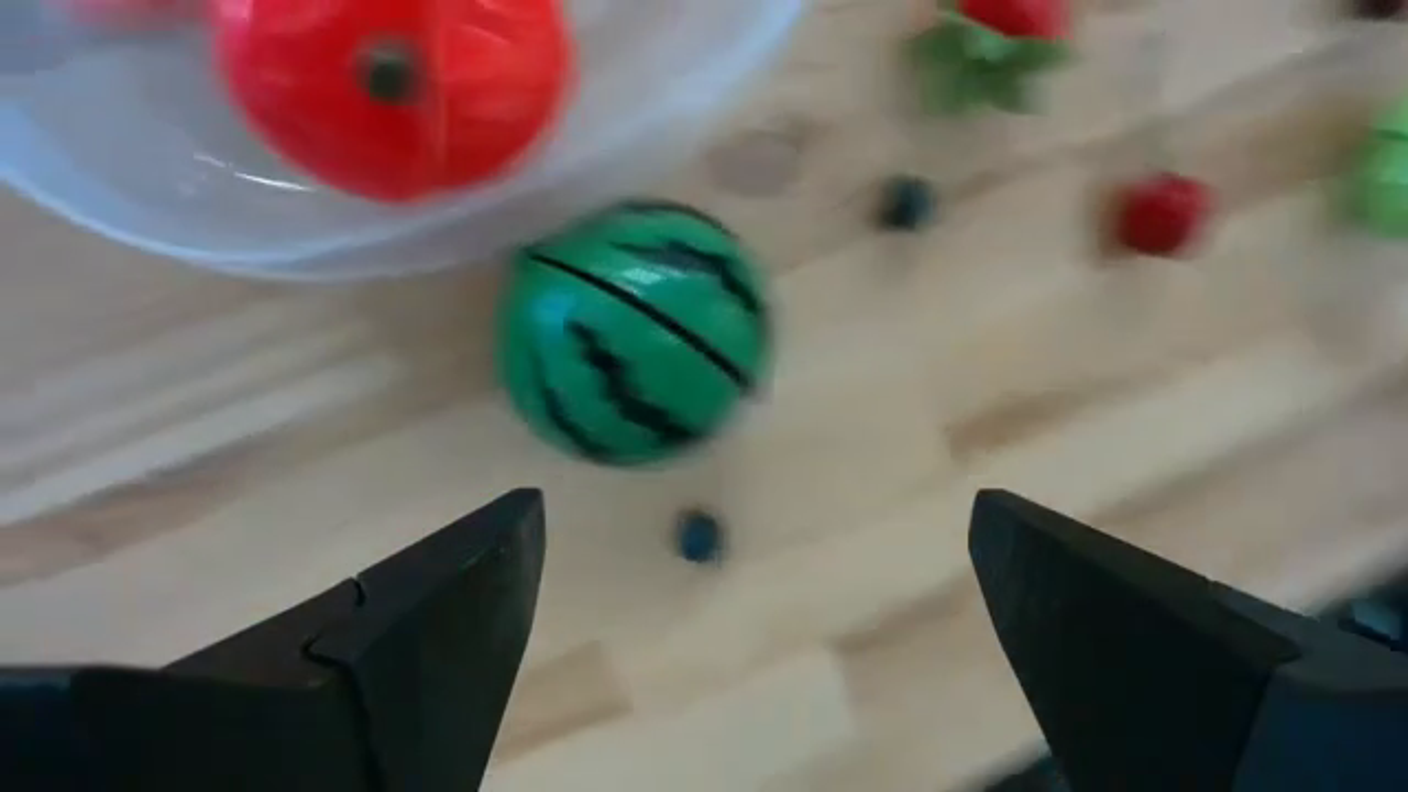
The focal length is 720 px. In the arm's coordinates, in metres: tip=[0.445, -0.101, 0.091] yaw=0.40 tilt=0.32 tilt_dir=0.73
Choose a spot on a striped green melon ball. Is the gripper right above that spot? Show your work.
Striped green melon ball: pixel (634, 331)
Going straight down, the gripper lands at: (676, 424)
Offset right in the image ≈ -0.009 m
Offset up in the image ≈ 0.022 m
Image right, in the arm's axes = (cos(yaw), sin(yaw)) = (cos(0.40), sin(0.40)) = (0.921, 0.389)
Image up, in the arm's axes = (-sin(yaw), cos(yaw)) = (-0.389, 0.921)
Move = offset right · image right + offset up · image up = -0.009 · (0.921, 0.389) + 0.022 · (-0.389, 0.921) = (-0.017, 0.017) m
Goal = tip + move = (0.445, -0.101) + (-0.017, 0.017) = (0.428, -0.084) m
Length of the move = √((-0.017)² + 0.017²) = 0.024 m
Lined up (within 0.02 m)? 0.024 ≥ 0.02, so no
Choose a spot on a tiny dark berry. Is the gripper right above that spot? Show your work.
Tiny dark berry: pixel (698, 535)
Going straight down, the gripper lands at: (676, 424)
Offset right in the image ≈ 0.016 m
Offset up in the image ≈ -0.047 m
Image right, in the arm's axes = (cos(yaw), sin(yaw)) = (cos(0.40), sin(0.40)) = (0.921, 0.389)
Image up, in the arm's axes = (-sin(yaw), cos(yaw)) = (-0.389, 0.921)
Move = offset right · image right + offset up · image up = 0.016 · (0.921, 0.389) + (-0.047) · (-0.389, 0.921) = (0.033, -0.037) m
Goal = tip + move = (0.445, -0.101) + (0.033, -0.037) = (0.478, -0.138) m
Length of the move = √(0.033² + (-0.037)²) = 0.050 m
Lined up (within 0.02 m)? 0.050 ≥ 0.02, so no
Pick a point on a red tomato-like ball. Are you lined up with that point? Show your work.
Red tomato-like ball: pixel (394, 82)
Going straight down, the gripper lands at: (676, 424)
Offset right in the image ≈ -0.052 m
Offset up in the image ≈ 0.071 m
Image right, in the arm's axes = (cos(yaw), sin(yaw)) = (cos(0.40), sin(0.40)) = (0.921, 0.389)
Image up, in the arm's axes = (-sin(yaw), cos(yaw)) = (-0.389, 0.921)
Move = offset right · image right + offset up · image up = -0.052 · (0.921, 0.389) + 0.071 · (-0.389, 0.921) = (-0.076, 0.045) m
Goal = tip + move = (0.445, -0.101) + (-0.076, 0.045) = (0.369, -0.056) m
Length of the move = √((-0.076)² + 0.045²) = 0.088 m
Lined up (within 0.02 m)? 0.088 ≥ 0.02, so no
